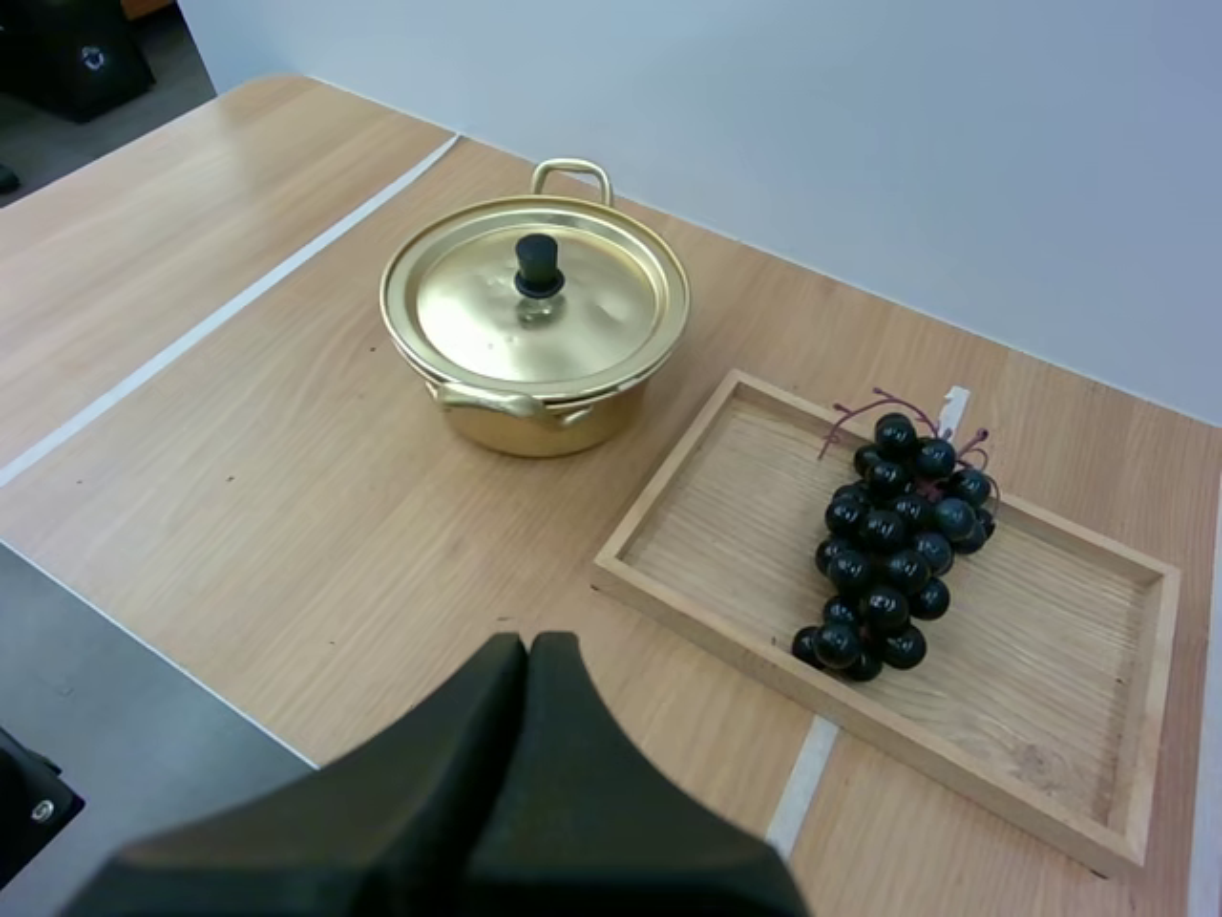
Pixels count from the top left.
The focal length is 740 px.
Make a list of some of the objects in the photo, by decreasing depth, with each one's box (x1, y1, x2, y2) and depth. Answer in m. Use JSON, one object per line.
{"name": "gold pot", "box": [380, 159, 689, 457], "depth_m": 0.391}
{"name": "black grape bunch", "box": [792, 388, 1001, 682], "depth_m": 0.356}
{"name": "wooden tray", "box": [596, 373, 1180, 875], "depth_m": 0.351}

